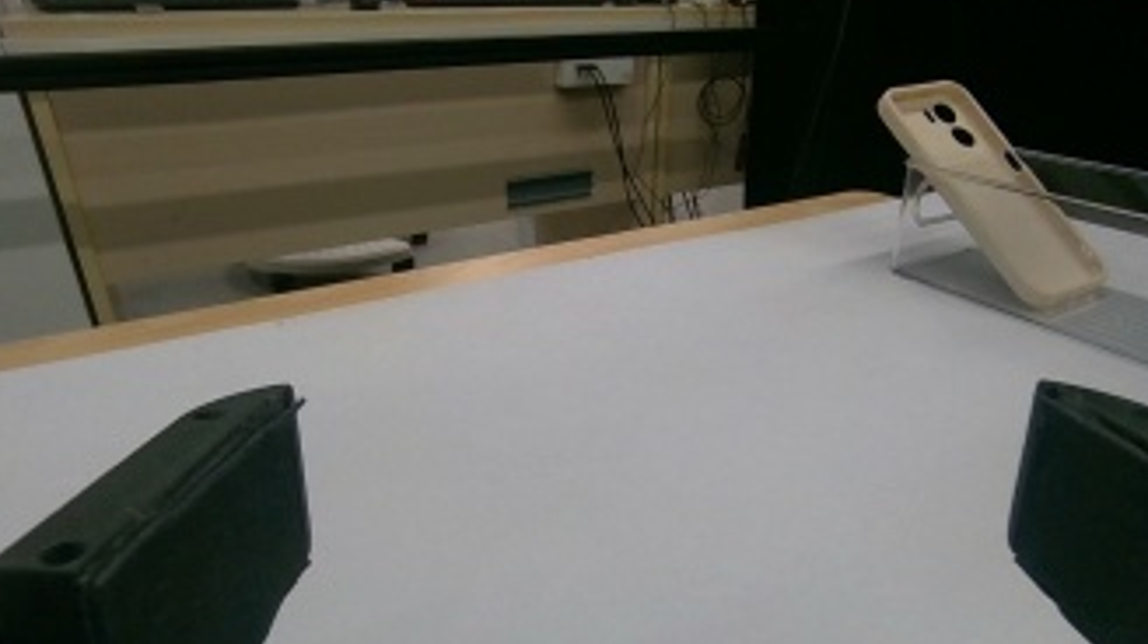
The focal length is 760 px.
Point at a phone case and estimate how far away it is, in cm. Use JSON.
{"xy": [1034, 246], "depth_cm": 45.8}
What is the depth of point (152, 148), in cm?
126.8
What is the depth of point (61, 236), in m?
1.233
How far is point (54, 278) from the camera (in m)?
1.253
